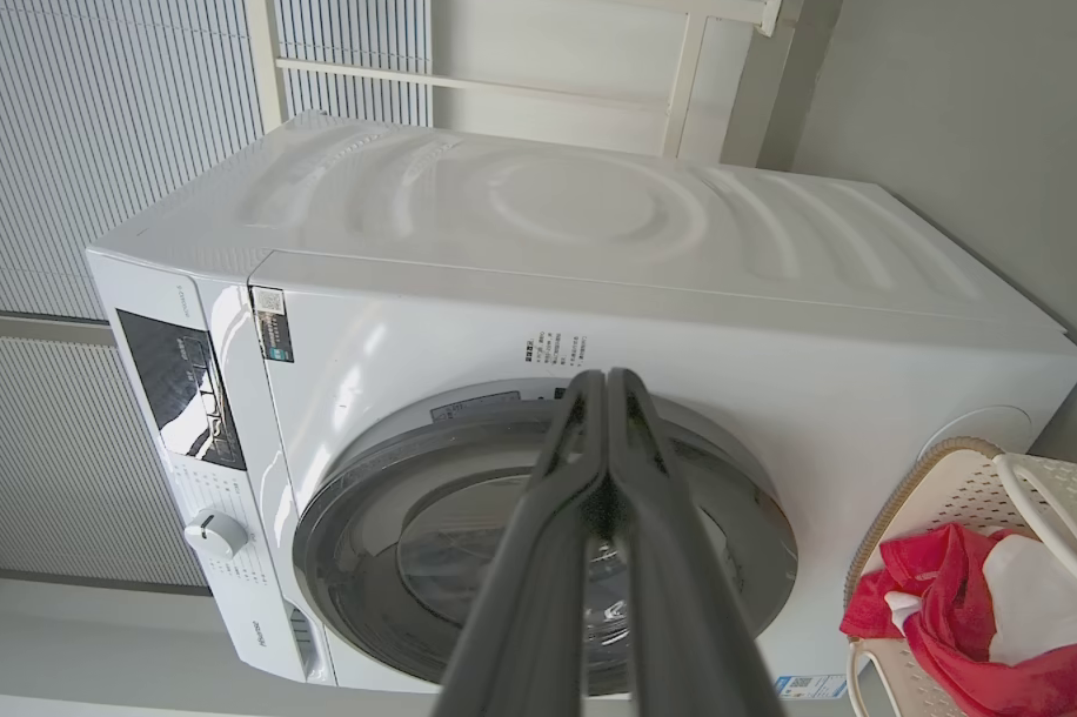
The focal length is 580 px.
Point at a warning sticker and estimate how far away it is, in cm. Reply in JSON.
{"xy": [555, 348], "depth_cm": 46.3}
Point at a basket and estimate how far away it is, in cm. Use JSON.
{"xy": [978, 486], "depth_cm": 52.5}
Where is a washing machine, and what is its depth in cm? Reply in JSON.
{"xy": [367, 295], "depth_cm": 43.9}
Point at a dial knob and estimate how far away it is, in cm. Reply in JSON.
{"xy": [215, 536], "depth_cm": 60.0}
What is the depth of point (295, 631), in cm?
70.9
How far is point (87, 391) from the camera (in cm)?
165.9
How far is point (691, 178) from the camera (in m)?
0.80
